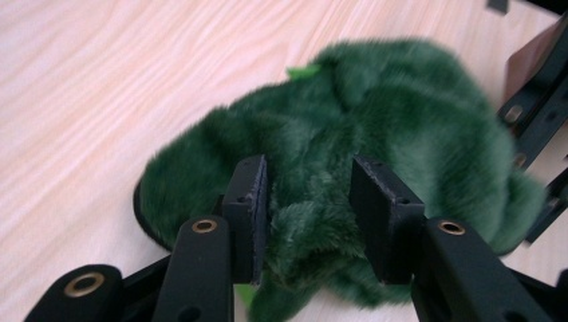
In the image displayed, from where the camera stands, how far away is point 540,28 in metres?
0.288

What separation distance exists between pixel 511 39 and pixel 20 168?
0.398 meters

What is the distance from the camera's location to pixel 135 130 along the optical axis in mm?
178

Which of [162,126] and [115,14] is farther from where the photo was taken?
[115,14]

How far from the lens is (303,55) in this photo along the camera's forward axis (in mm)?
228

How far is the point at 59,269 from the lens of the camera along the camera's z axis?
0.140m

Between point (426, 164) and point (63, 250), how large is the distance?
0.558ft

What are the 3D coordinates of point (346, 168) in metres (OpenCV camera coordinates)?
(0.023, 0.003, 0.107)

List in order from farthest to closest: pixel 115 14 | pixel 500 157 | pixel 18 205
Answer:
1. pixel 115 14
2. pixel 18 205
3. pixel 500 157

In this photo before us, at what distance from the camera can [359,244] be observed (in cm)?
9.5

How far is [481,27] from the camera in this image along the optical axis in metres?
0.280

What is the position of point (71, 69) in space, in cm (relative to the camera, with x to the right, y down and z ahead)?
(-14.2, -6.1, 19.2)

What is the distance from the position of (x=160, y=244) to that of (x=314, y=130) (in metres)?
0.098

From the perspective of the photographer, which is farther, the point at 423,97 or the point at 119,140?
the point at 119,140

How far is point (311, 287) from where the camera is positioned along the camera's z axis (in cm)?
11.6

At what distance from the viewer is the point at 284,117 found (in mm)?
117

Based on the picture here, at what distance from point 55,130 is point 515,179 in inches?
9.10

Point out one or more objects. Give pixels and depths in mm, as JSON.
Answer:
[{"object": "fur", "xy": [402, 121], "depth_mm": 113}]
